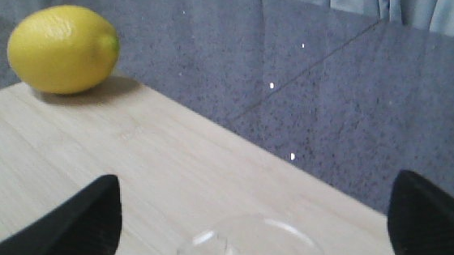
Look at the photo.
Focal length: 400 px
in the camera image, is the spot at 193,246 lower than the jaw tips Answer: yes
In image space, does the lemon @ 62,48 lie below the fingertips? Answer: no
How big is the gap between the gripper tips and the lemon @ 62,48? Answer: approx. 22.6 cm
